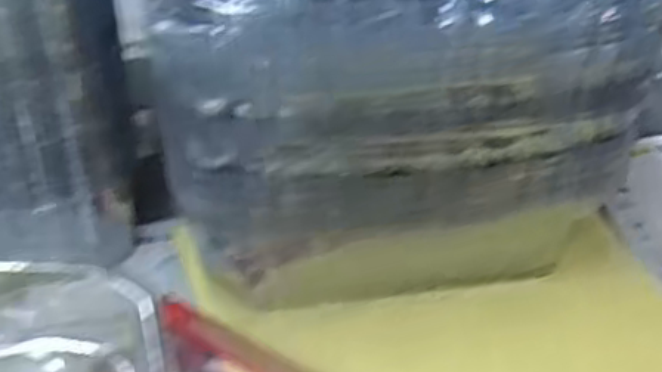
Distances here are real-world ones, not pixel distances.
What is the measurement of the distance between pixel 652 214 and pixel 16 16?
330 mm

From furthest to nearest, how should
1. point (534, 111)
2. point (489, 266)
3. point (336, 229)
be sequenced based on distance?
point (489, 266), point (336, 229), point (534, 111)

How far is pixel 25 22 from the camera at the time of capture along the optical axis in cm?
33.9

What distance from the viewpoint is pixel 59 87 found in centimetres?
37.0

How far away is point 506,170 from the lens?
1.259ft

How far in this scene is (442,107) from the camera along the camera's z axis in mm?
354

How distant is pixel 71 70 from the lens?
1.221 ft

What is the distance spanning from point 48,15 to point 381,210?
15.2 centimetres

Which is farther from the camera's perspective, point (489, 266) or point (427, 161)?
point (489, 266)

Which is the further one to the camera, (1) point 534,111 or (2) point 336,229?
(2) point 336,229

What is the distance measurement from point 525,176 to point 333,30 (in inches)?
4.04

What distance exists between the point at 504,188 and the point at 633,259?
0.119 m

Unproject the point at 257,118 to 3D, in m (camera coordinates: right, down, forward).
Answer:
(-0.026, -0.025, 0.343)

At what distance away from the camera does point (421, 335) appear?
444 millimetres

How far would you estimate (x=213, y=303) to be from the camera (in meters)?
0.449

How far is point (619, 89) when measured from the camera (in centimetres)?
36.9

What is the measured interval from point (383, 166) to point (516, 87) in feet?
0.197

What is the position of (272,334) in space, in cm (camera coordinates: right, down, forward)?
(-2.6, 6.8, 44.2)

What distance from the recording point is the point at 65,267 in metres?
0.437

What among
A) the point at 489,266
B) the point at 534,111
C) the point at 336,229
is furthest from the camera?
the point at 489,266

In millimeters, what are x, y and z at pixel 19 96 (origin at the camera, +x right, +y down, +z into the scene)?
(-117, -34, 362)

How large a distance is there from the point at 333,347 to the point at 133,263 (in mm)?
102

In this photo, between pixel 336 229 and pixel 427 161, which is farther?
pixel 336 229
